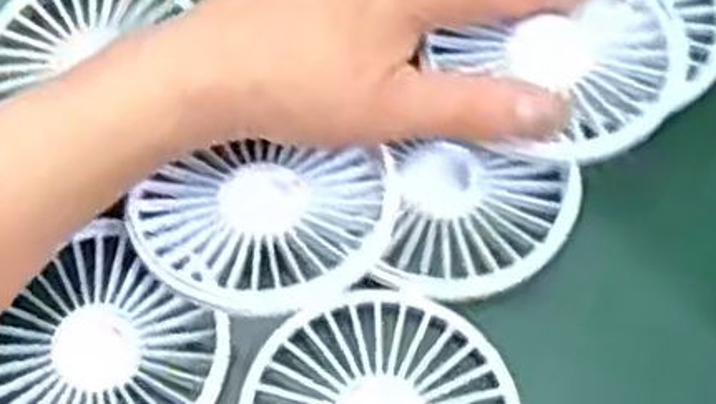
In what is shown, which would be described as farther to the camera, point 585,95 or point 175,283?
point 585,95

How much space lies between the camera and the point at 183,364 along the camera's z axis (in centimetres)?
35.2

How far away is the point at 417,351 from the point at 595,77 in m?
0.116

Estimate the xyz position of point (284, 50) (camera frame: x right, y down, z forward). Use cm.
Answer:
(-2.3, -4.7, 33.5)

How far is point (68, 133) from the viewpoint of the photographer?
0.308 m

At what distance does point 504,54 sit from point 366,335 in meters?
0.113

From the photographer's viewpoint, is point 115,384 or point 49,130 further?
point 115,384

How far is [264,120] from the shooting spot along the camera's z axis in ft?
1.115

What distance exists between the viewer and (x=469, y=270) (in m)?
0.363

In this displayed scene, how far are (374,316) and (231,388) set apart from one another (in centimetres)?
5.3

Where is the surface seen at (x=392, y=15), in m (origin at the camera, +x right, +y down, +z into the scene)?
(0.011, -0.061, 0.356)

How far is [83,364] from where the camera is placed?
1.150 ft

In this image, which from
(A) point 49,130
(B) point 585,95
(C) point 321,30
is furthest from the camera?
(B) point 585,95

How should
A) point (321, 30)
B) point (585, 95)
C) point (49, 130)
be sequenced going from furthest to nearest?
1. point (585, 95)
2. point (321, 30)
3. point (49, 130)

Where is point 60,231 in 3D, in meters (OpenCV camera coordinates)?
(-0.094, 0.009, 0.331)

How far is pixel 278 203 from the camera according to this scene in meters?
0.360

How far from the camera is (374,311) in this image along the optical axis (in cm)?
35.7

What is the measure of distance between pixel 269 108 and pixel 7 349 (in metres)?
0.120

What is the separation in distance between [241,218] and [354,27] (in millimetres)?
72

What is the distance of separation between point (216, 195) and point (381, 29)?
0.077m

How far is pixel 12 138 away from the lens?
12.14 inches

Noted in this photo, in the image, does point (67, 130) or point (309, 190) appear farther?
point (309, 190)

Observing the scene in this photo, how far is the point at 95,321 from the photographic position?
35.6 cm
